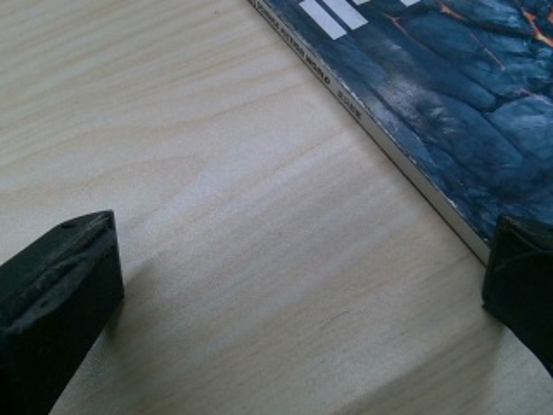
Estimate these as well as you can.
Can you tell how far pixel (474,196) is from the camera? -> Its depth is about 10.6 cm.
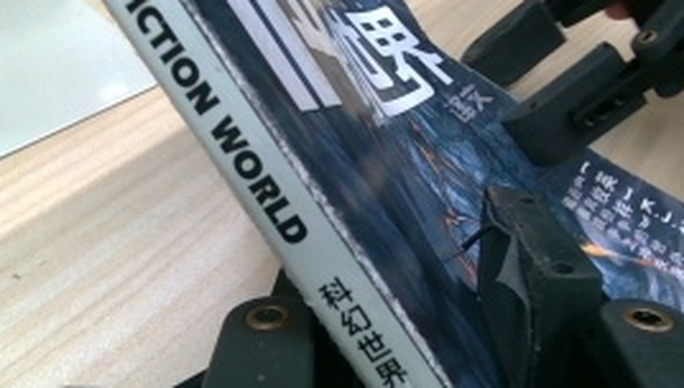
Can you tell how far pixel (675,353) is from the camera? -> Its depth is about 6.1 cm.
